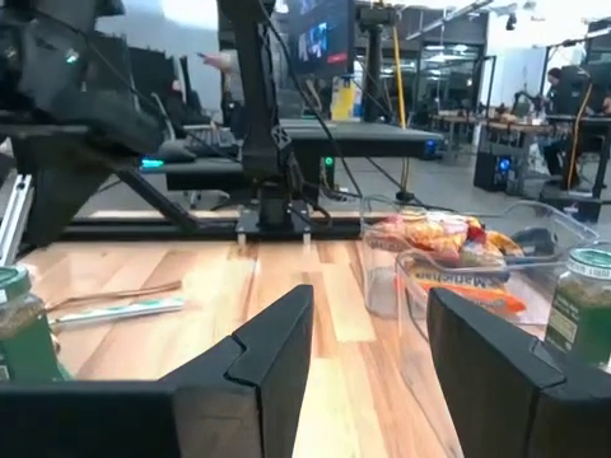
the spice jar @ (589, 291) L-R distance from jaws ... 7.5 inches to the right
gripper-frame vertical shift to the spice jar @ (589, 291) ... 4.2 inches down
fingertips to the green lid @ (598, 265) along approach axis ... 7.6 inches
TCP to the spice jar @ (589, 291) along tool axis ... 7.6 inches
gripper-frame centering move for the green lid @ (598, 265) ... 7.6 inches to the right; 3.3 inches down
